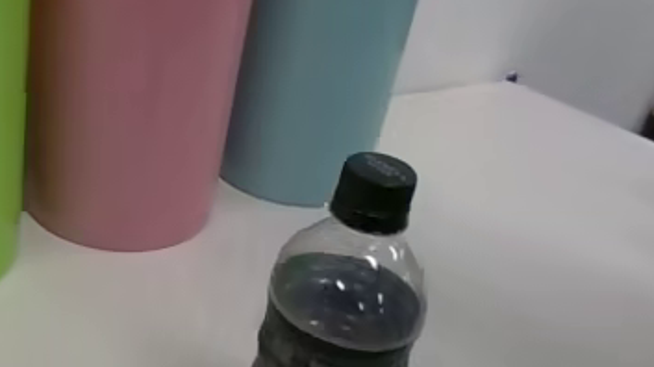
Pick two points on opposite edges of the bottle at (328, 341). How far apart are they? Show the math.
True size ≈ 6.5 cm
Edge pixels: (259, 326), (407, 359)
Apparent size = √((407 − 259)² + (359 − 326)²) = 152 px
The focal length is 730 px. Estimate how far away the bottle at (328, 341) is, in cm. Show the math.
Depth = focal length × true size ÷ apparent size = 730 × 6.5 ÷ 152 = 31.2 cm
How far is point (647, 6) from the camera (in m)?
1.24
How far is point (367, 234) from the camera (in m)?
0.29
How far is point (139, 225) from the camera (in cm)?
53.0
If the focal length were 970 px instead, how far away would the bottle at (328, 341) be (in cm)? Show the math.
Depth = focal length × true size ÷ apparent size = 970 × 6.5 ÷ 152 = 41.5 cm
